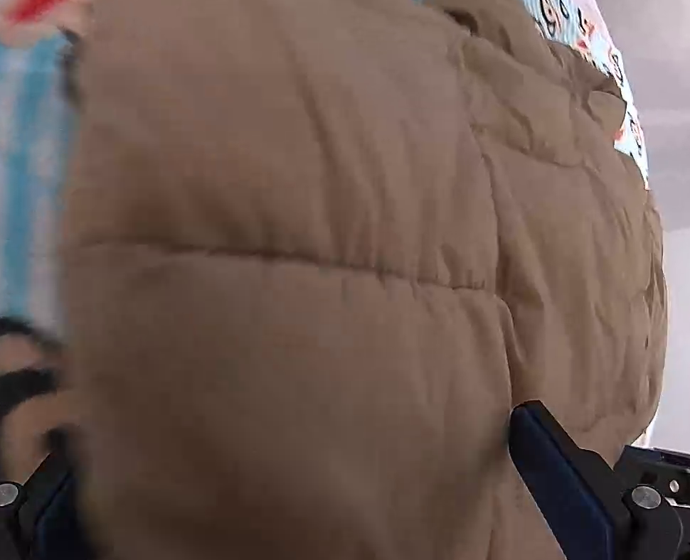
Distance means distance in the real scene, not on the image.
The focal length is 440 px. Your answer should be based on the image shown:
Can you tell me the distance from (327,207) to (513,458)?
8.4 centimetres

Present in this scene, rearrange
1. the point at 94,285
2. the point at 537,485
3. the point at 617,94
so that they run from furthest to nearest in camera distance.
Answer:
the point at 617,94, the point at 537,485, the point at 94,285

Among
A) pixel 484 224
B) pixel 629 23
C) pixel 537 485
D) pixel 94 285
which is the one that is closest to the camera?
pixel 94 285

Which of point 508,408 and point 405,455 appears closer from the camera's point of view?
point 405,455

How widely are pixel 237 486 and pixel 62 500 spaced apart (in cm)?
3.5

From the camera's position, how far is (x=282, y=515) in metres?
0.07

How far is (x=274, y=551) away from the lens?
2.86 inches

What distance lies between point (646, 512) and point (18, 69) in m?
0.18

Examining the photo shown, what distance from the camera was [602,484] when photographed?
0.07 meters

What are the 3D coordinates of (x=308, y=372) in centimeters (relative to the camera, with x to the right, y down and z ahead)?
(-0.7, 1.7, 7.8)

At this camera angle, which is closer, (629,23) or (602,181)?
(602,181)

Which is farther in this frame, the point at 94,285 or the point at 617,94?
the point at 617,94

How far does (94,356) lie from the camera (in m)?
0.07

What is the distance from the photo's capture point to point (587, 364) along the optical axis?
15.5 centimetres

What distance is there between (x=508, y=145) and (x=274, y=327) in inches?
4.34

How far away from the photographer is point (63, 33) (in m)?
0.10

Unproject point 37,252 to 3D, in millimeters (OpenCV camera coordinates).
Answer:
(-79, -7, 93)

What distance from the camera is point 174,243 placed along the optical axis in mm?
74

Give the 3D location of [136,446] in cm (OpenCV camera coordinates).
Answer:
(-3.7, 3.0, 6.9)

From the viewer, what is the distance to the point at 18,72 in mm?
88

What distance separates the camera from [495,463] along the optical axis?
0.11 metres

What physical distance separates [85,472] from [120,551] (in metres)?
0.02

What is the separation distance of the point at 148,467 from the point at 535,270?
0.12 meters
